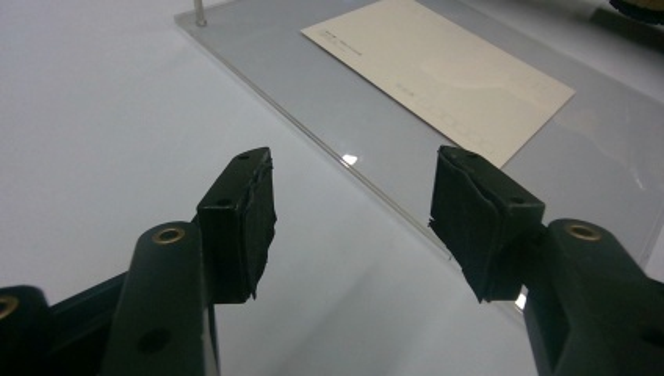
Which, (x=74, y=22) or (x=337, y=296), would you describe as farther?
(x=74, y=22)

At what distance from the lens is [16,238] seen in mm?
152

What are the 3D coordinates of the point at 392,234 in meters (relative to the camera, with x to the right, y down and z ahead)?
(0.031, 0.024, 0.178)

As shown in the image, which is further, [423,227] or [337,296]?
[423,227]

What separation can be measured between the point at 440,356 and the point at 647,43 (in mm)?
409

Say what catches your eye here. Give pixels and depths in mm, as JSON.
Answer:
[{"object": "card", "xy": [445, 71], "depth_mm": 270}]

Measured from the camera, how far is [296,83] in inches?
9.46

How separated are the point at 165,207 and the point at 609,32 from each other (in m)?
0.450

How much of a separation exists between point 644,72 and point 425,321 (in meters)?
0.337

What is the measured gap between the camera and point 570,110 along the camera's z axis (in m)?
0.263

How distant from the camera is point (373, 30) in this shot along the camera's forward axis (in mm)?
292

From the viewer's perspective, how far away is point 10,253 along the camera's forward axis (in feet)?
0.485

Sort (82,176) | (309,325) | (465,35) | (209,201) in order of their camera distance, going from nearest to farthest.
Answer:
(209,201) → (309,325) → (82,176) → (465,35)

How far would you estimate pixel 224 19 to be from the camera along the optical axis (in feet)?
0.908

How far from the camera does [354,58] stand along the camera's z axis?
10.38 inches

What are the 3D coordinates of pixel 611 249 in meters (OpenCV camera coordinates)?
(0.056, 0.012, 0.068)

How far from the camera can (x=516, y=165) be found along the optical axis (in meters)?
0.221

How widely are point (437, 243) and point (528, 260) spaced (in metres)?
0.100
